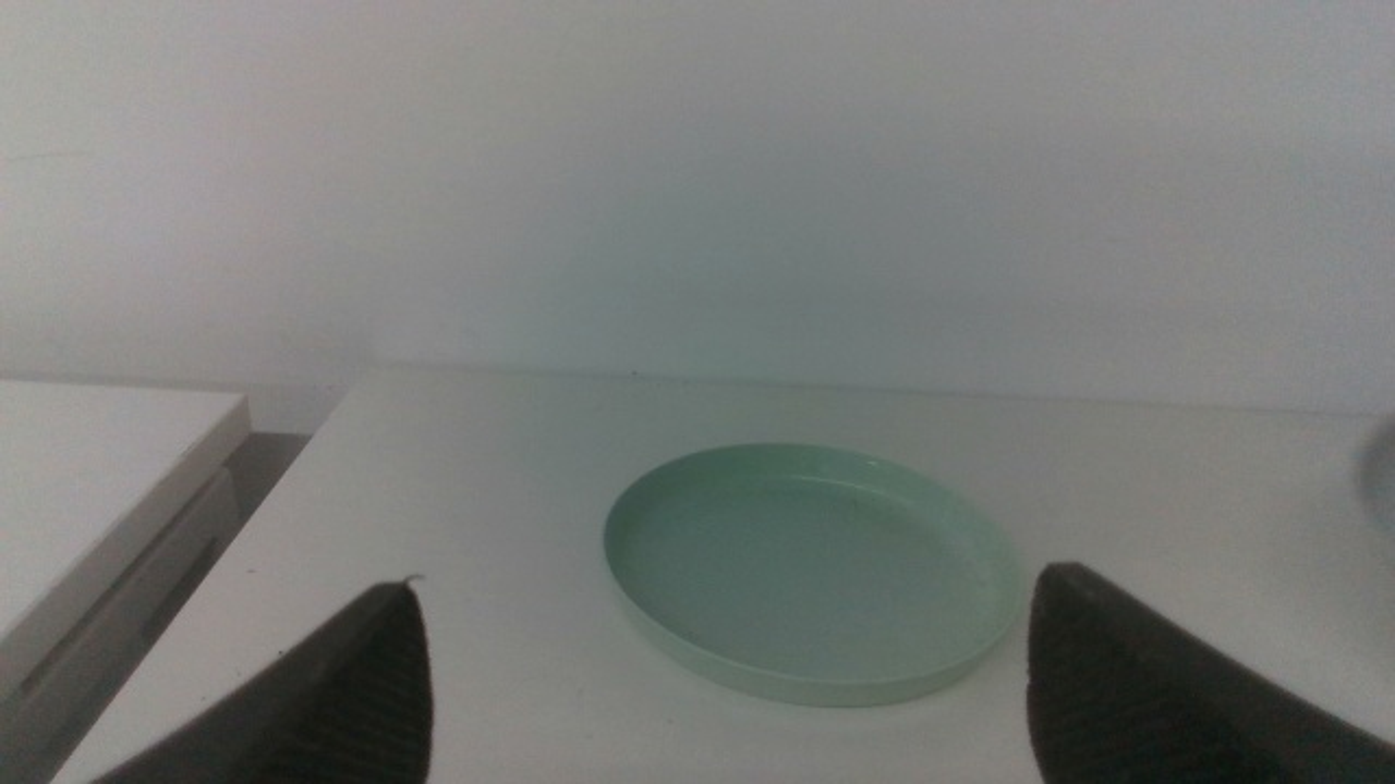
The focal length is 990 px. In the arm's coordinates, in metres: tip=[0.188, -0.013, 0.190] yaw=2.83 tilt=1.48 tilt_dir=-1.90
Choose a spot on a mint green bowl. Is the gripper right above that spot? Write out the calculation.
Mint green bowl: pixel (820, 580)
Spot straight below the gripper: below the image
Error right in the image: about 0.075 m
Error up in the image: about 0.280 m
Image right, in the arm's axes = (cos(yaw), sin(yaw)) = (cos(2.83), sin(2.83)) = (-0.952, 0.307)
Image up, in the arm's axes = (-sin(yaw), cos(yaw)) = (-0.307, -0.952)
Move = error right * image right + error up * image up = 0.075 * (-0.952, 0.307) + 0.280 * (-0.307, -0.952) = (-0.157, -0.244) m
New position = tip + move = (0.188, -0.013) + (-0.157, -0.244) = (0.031, -0.257) m
Distance to move = sqrt((-0.157)^2 + (-0.244)^2) = 0.290 m
Lined up (within 0.02 m)? 0.290 >= 0.02, so no
